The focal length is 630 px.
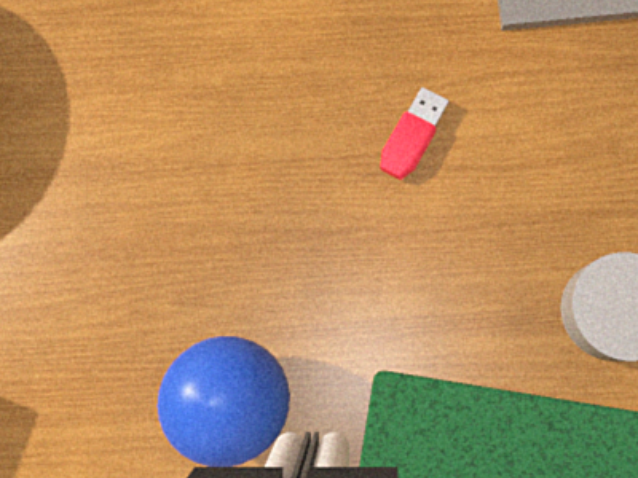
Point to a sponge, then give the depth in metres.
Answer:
(563, 470), 0.190 metres

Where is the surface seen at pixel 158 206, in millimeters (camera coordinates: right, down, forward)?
(-62, -12, 253)

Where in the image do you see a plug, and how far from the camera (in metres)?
(412,134), 0.238 metres

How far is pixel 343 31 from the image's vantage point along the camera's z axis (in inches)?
10.21

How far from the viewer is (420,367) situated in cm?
22.7

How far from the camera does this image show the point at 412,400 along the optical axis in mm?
200

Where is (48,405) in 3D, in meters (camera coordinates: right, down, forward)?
(-0.099, 0.062, 0.242)

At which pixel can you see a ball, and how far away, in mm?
[224,402], 192 mm

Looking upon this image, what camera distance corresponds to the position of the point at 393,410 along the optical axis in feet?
0.66

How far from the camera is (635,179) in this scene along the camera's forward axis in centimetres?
23.2

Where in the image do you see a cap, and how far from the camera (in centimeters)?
(622, 308), 20.7 centimeters

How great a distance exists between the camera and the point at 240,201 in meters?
0.25

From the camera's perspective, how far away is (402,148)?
0.24 m

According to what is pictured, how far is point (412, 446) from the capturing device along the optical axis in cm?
19.7
